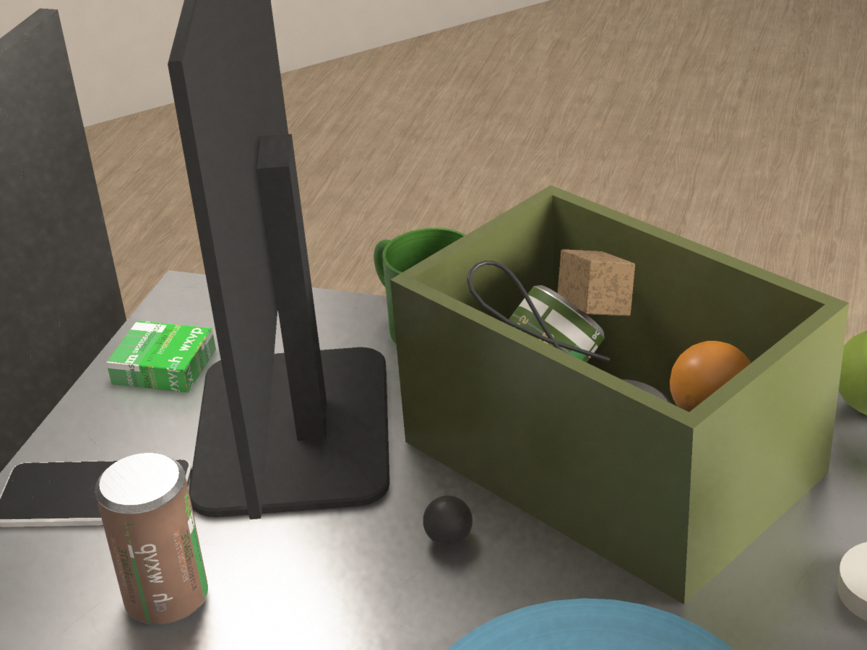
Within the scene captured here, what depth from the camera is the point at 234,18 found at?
1.051m

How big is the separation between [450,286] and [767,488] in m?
0.307

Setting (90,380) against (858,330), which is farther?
(858,330)

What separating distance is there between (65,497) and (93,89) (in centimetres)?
288.0

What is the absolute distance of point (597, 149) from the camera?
3667 millimetres

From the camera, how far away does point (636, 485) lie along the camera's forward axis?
1.062 metres

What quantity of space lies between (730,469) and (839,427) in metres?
0.231

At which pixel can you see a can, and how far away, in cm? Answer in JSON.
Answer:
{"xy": [152, 538], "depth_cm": 104.8}

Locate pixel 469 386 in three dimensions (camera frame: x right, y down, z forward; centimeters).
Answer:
(2.9, 4.9, 115.7)

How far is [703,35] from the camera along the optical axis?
4.207 meters

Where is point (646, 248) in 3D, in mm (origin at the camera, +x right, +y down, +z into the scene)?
(180, -64, 1214)

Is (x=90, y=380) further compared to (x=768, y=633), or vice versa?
(x=90, y=380)

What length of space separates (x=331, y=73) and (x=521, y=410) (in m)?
3.153

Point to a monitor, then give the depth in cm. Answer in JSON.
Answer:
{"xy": [260, 281], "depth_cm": 108.8}

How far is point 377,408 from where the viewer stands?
4.240 ft

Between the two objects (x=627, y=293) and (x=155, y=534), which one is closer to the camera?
(x=155, y=534)

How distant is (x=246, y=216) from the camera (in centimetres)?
102.9

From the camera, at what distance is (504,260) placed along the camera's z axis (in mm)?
1252

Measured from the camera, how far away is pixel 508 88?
399.6cm
